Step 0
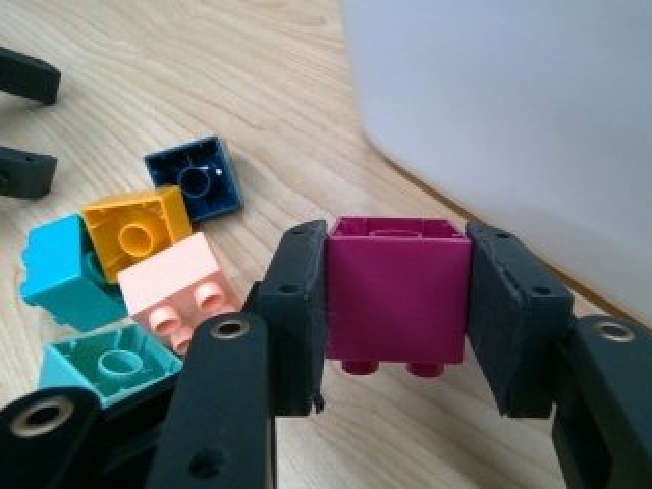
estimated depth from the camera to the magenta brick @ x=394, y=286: 101mm
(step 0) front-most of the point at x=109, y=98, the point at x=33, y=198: the point at x=33, y=198
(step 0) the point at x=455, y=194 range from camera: 169mm
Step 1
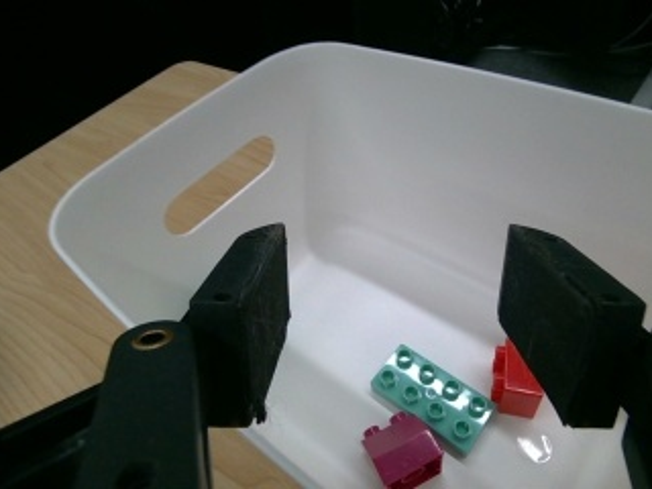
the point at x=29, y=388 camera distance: 318mm
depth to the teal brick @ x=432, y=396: 242mm
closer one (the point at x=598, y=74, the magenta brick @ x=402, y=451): the magenta brick @ x=402, y=451
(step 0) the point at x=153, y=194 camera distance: 174mm
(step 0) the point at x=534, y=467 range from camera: 127mm
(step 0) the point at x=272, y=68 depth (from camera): 267mm
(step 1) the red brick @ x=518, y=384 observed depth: 220mm
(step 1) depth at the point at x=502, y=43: 1736mm
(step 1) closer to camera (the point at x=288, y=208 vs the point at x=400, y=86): the point at x=400, y=86
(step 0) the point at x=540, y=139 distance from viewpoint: 118mm
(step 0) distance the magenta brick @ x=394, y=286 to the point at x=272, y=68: 208mm
